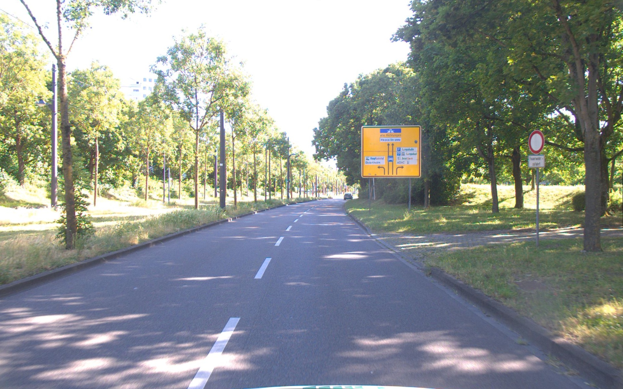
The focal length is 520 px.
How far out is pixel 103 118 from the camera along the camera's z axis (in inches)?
1330

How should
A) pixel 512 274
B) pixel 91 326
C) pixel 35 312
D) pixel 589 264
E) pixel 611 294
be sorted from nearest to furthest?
pixel 91 326, pixel 35 312, pixel 611 294, pixel 512 274, pixel 589 264

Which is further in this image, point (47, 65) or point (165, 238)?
point (47, 65)

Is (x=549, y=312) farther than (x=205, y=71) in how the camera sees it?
No

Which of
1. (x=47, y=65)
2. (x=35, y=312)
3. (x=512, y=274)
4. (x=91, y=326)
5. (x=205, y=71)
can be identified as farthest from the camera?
(x=47, y=65)

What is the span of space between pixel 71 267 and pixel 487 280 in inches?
284

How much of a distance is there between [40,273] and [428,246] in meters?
9.85

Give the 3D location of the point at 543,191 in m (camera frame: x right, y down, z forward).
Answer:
(17.99, 0.02, 41.52)

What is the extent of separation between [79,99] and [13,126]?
20.6 m

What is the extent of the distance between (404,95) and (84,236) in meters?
30.6

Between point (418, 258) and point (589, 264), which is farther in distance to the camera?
point (418, 258)

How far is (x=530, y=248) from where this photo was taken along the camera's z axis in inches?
503

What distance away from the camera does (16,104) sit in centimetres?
2571

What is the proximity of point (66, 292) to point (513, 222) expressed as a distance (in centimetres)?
1740

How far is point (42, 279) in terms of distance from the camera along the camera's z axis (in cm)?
834

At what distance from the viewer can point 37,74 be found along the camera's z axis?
24.7 metres

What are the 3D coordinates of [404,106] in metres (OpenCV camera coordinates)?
(6.50, -6.02, 38.72)

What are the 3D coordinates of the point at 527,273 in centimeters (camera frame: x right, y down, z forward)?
(361, 134, 896)

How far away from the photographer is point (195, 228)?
19280 millimetres

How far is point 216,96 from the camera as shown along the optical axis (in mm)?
24480

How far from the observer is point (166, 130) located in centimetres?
4588

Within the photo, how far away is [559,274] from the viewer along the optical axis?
8.66 meters

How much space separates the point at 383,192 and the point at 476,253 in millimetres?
33999
